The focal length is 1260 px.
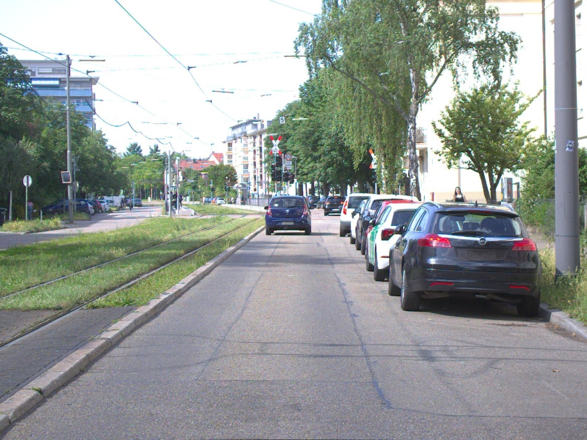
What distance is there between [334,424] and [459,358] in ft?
12.1

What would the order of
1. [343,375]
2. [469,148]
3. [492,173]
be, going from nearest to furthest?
[343,375], [469,148], [492,173]

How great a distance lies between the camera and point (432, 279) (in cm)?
1614

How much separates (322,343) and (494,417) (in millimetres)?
4031

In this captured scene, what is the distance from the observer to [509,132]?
62.0 m

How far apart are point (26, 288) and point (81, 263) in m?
6.95

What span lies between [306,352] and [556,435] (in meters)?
4.10

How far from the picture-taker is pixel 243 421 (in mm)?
8635

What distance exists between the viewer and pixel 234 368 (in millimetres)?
10992

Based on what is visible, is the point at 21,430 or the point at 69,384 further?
the point at 69,384

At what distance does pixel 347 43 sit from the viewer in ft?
146

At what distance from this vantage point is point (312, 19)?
145 ft

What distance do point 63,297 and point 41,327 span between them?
3.22 metres

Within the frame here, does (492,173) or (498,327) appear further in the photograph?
(492,173)

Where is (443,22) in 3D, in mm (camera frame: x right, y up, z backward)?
(5099, 6688, -42842)

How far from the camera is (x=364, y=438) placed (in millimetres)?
8037

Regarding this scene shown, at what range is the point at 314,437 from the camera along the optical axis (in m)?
8.08

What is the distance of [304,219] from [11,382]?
123 feet

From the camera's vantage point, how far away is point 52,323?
47.4 feet

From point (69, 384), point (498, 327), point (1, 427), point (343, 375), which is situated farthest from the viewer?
point (498, 327)

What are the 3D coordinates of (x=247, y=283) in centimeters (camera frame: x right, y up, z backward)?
(-76, -103, -2054)

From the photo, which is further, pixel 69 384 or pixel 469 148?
pixel 469 148

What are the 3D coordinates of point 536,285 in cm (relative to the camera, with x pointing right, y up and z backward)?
(308, -83, -1591)
